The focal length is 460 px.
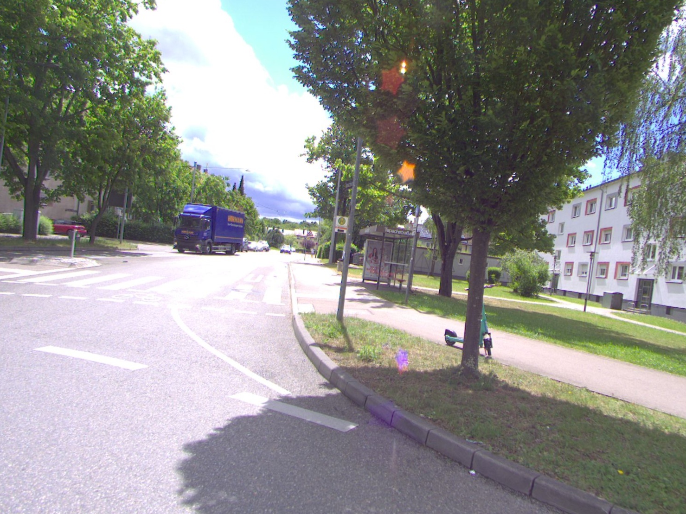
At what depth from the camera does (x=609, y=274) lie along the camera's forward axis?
34874 mm

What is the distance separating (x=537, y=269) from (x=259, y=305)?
26.3 metres

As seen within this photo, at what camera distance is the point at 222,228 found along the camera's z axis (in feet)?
136

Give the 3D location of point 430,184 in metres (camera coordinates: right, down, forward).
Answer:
(1.04, -0.83, 5.36)

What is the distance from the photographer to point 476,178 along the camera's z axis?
5.92 metres

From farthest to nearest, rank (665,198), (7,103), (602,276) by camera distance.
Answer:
(602,276) > (7,103) > (665,198)

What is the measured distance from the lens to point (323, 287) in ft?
56.8

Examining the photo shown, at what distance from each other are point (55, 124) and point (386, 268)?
18.0 m

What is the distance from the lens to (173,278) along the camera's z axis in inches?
646

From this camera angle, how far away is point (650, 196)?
13452 millimetres

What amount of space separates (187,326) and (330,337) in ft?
8.36

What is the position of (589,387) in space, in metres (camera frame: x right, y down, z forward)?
(3.50, 1.79, 6.15)

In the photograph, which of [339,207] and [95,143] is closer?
[95,143]

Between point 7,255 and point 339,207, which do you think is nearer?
point 7,255

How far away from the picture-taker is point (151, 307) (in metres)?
9.94

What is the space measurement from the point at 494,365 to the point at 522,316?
10883 millimetres

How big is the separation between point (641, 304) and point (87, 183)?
119ft

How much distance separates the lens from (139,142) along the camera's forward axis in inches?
1124

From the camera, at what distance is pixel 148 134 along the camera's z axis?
1276 inches

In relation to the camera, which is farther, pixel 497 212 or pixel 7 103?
pixel 7 103

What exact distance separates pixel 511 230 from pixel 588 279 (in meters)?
38.1

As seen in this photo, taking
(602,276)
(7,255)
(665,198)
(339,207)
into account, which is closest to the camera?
(665,198)

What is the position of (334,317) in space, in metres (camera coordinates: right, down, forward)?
(-0.16, 1.25, 9.80)
